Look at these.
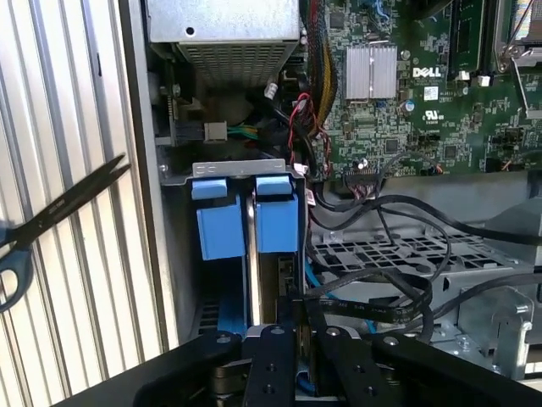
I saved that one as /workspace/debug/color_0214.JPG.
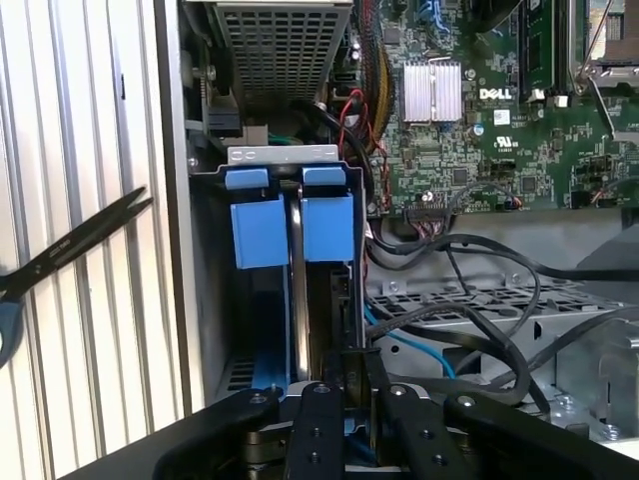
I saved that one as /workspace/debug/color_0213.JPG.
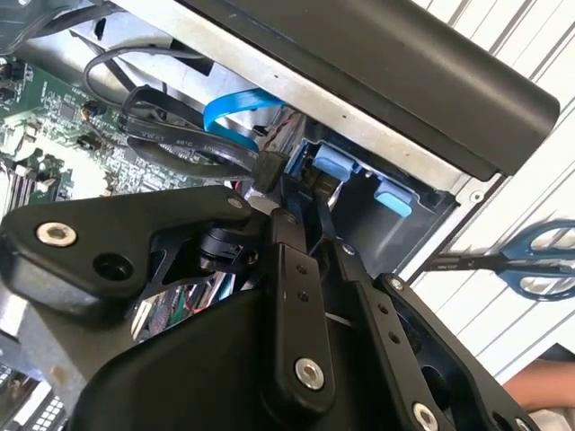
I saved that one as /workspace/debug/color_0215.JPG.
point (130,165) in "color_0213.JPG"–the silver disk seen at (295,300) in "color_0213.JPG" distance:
200 mm
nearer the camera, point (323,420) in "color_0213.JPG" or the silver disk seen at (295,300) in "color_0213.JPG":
point (323,420) in "color_0213.JPG"
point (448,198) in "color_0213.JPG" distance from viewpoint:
306 mm
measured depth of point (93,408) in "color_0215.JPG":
52 mm
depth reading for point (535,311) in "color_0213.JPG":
246 mm
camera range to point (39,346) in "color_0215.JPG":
65 mm
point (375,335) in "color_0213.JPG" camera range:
199 mm
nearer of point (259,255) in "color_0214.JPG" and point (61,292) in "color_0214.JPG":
point (259,255) in "color_0214.JPG"
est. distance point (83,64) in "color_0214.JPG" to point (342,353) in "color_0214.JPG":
306 mm
